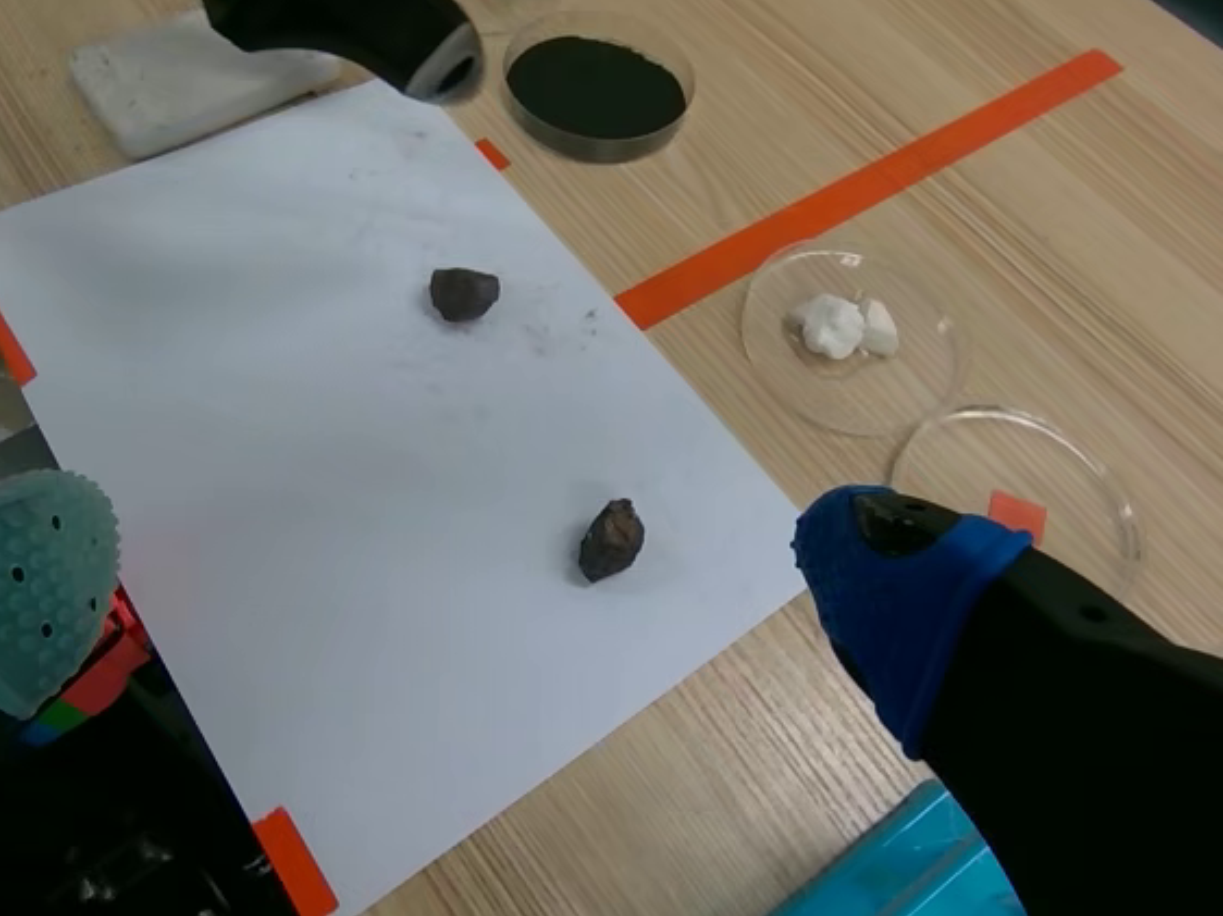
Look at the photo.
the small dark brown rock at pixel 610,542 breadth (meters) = 0.019
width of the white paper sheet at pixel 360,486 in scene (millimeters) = 209
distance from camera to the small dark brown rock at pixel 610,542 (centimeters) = 28.1
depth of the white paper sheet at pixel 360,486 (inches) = 12.0
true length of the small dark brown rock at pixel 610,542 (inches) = 1.1
